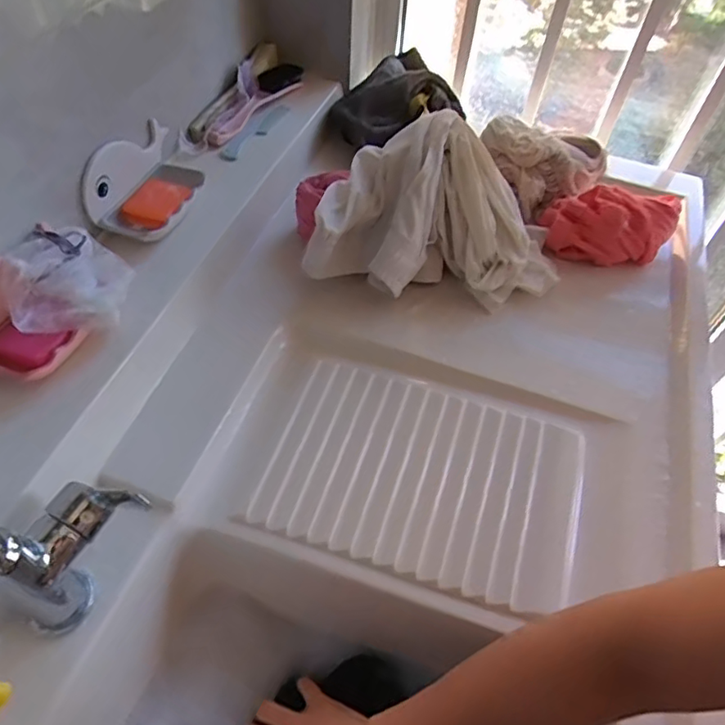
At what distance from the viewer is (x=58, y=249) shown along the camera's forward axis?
534 mm

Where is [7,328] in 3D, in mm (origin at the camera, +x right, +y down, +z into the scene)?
(-322, -31, 507)

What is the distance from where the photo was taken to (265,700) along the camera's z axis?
1.731 ft

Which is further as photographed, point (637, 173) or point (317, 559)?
point (637, 173)

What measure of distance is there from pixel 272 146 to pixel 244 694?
647 mm

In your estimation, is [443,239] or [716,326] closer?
[443,239]

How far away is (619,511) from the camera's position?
538 mm

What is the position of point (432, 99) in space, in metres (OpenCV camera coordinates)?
(0.103, -0.388, 0.824)

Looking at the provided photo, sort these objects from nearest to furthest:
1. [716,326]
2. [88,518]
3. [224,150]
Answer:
1. [88,518]
2. [224,150]
3. [716,326]

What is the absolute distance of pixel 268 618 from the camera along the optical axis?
22.38 inches

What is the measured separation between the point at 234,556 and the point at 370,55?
0.804 metres

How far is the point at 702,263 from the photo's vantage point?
103.3 centimetres

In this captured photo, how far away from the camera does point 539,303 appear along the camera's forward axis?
653 mm

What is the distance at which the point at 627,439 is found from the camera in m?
0.568

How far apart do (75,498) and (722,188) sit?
3.422ft

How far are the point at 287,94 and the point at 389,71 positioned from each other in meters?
0.165

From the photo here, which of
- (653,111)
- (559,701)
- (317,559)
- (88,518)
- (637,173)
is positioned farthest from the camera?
(653,111)

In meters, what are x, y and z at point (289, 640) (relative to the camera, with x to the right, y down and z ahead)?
(-0.074, 0.280, 0.563)

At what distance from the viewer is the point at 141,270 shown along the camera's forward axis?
612 millimetres

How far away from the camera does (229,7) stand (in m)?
0.756

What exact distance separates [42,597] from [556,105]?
1043 millimetres

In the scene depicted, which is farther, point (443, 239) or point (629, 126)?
point (629, 126)

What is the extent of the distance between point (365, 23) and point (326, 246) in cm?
50.2
